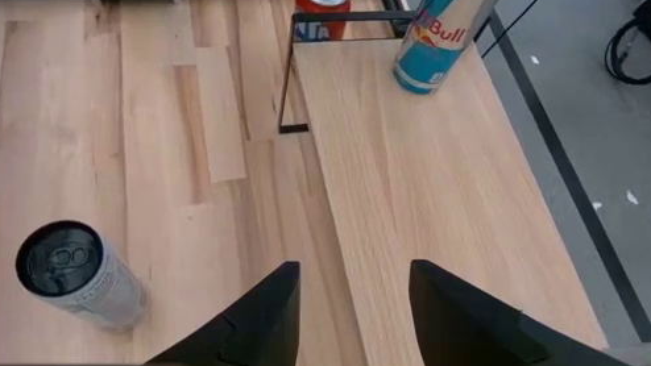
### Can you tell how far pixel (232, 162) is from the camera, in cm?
51.6

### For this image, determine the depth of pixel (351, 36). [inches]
25.5

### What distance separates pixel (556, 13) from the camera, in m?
2.118

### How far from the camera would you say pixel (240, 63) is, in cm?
58.5

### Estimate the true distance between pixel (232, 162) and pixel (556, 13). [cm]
217.3

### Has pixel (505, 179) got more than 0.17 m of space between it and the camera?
Yep

